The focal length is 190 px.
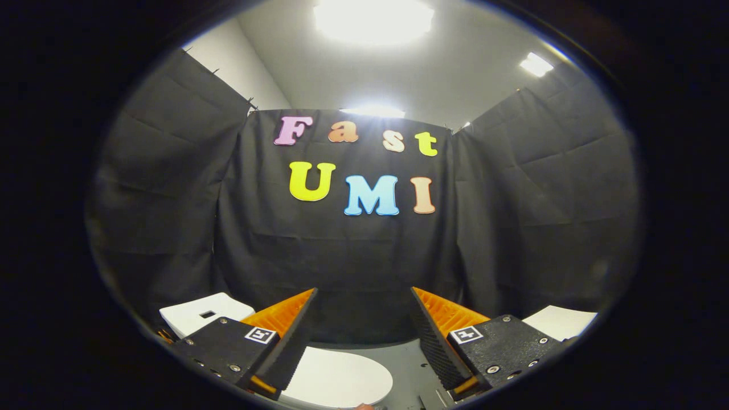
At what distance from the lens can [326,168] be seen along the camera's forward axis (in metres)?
1.251

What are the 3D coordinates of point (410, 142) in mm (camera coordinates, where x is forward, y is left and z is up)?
(1421, -341, 669)

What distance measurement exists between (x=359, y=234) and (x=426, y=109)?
115.24 inches

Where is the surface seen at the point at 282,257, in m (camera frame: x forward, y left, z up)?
(1.058, 0.548, -0.326)

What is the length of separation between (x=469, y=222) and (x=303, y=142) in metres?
1.343

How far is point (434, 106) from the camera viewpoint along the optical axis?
258.0cm

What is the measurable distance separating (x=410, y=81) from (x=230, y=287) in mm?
3463

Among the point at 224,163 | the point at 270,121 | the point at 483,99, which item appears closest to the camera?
the point at 224,163

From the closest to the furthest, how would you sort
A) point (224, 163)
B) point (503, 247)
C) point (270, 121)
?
point (503, 247) → point (224, 163) → point (270, 121)

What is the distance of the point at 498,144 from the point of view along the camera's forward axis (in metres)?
0.926

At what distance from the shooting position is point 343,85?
2.328 meters

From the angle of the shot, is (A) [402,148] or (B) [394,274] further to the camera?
(A) [402,148]

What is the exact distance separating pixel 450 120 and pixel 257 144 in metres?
3.220

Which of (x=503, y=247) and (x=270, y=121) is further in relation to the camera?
(x=270, y=121)

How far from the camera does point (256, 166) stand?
114.0 centimetres

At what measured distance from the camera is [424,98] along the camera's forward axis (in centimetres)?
244.6

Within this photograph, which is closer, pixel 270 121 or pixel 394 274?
pixel 394 274

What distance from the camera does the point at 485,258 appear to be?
2.843 feet

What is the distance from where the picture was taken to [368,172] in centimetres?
128.1

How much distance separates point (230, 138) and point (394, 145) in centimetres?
134.0

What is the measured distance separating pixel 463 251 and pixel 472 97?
286.7 centimetres

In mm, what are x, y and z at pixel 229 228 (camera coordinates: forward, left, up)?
(987, 930, -123)

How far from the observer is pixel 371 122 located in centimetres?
141.2
